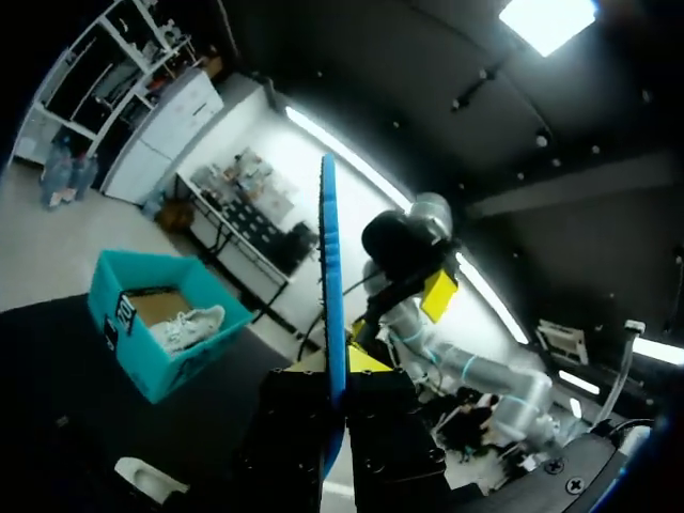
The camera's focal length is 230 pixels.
Pixel (285, 249) sits 8.9 feet from the camera.
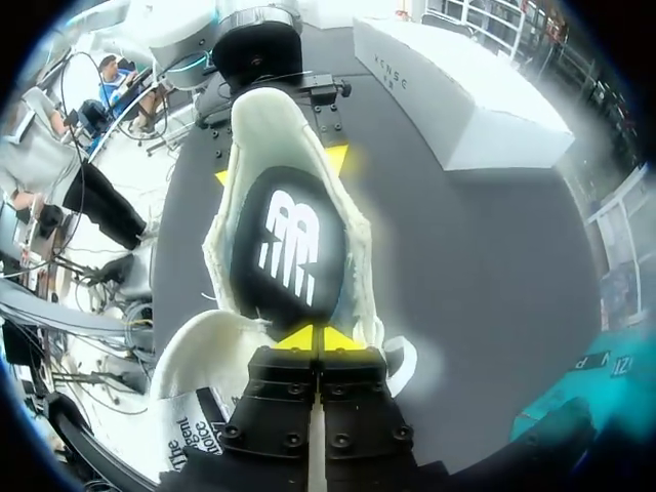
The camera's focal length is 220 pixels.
The dark insole located at (285, 247) sits 0.4 feet from the camera.
